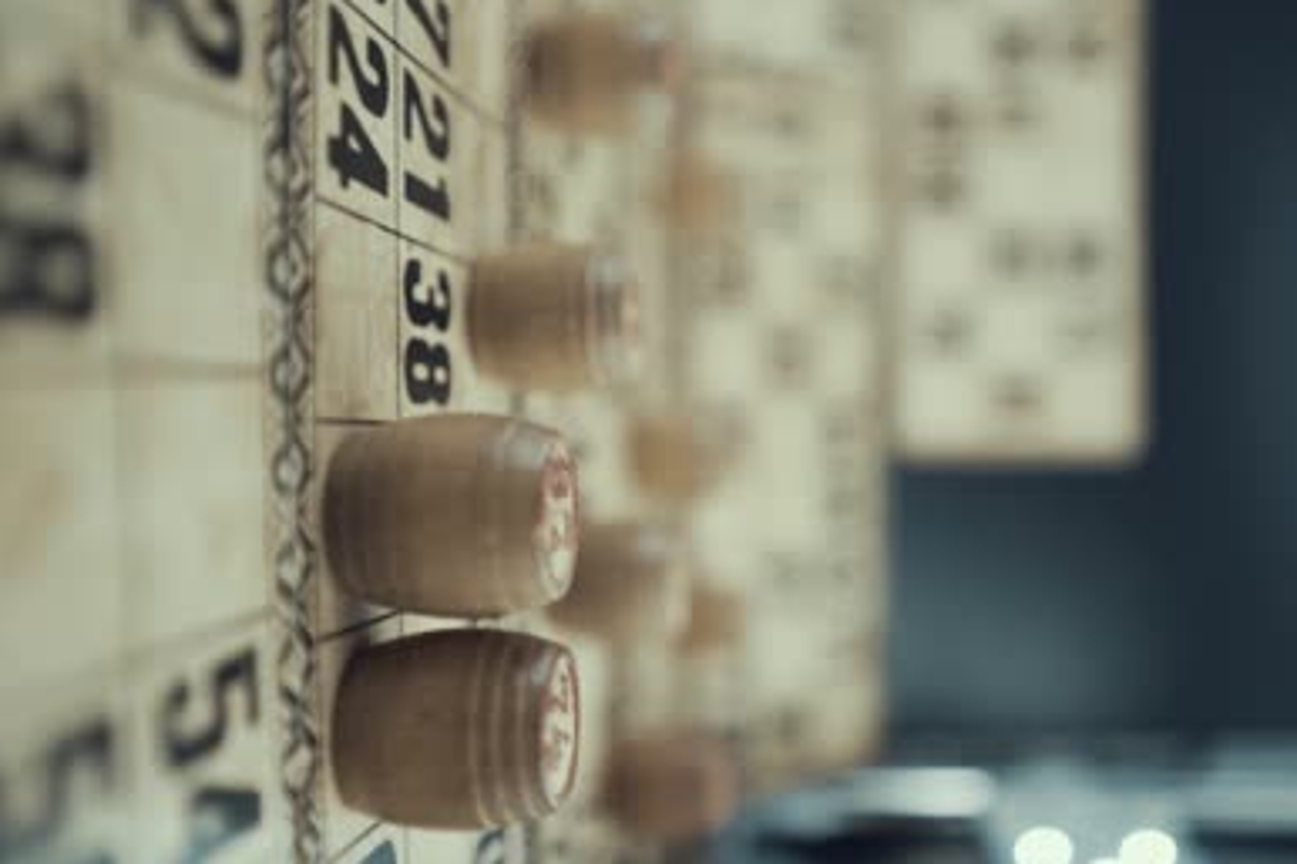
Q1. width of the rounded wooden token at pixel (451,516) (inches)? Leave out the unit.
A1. 0.8

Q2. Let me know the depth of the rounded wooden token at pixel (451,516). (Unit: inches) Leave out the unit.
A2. 6.1

